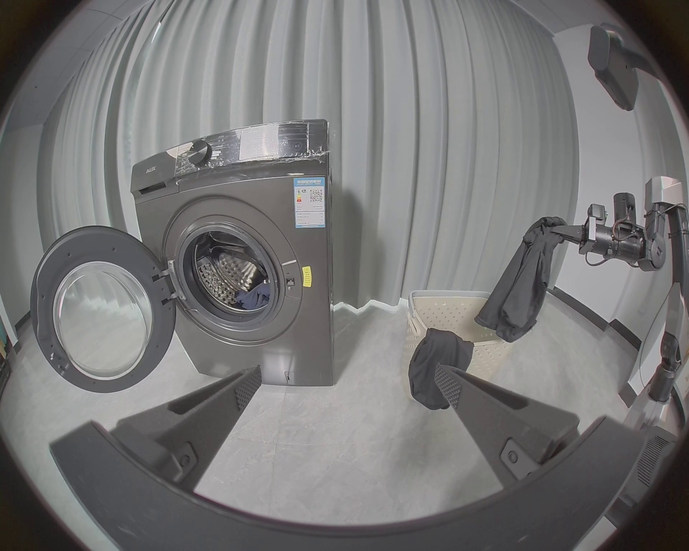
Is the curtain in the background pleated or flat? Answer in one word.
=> Pleated
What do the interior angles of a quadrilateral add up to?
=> The interior angles of a quadrilateral add up to 360 degrees.
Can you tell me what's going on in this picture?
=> In a curtained room, a robot arm on the right holds up a dark garment over a laundry basket, while a front-loading washing machine stands open on the left.
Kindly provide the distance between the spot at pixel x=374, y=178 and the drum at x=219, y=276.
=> approximately 34.5 inches
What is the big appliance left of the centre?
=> A front-loading washing machine
